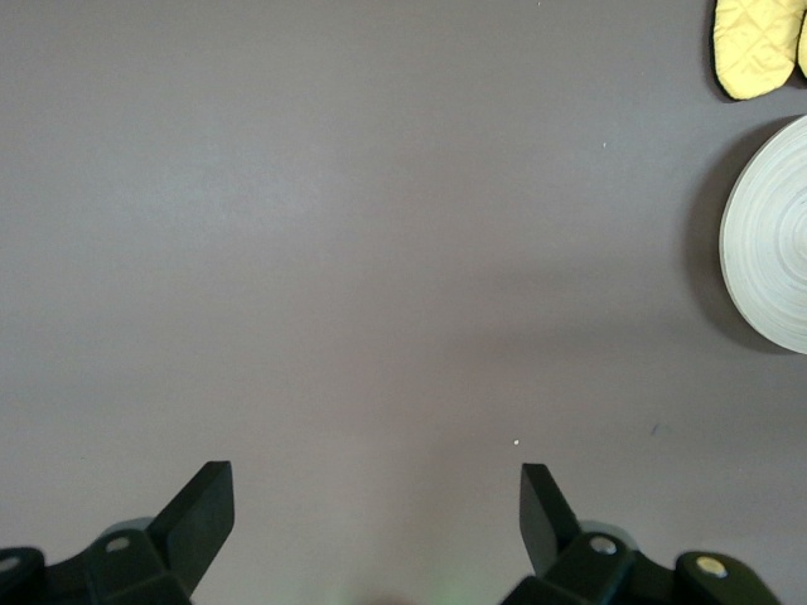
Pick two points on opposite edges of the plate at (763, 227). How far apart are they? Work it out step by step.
Actual size ≈ 23.1 cm
Opposite edges: (763, 145), (763, 334)
Size in the image = 334 - 145 = 189 px
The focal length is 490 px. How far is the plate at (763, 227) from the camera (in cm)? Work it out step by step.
Distance = focal length * actual size / size in the image = 490 * 23.1 / 189 = 59.9 cm
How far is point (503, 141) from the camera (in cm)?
58.6
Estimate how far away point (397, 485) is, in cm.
66.0
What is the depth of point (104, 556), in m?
0.103
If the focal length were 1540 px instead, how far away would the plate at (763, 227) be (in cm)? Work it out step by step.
Distance = focal length * actual size / size in the image = 1540 * 23.1 / 189 = 188.2 cm
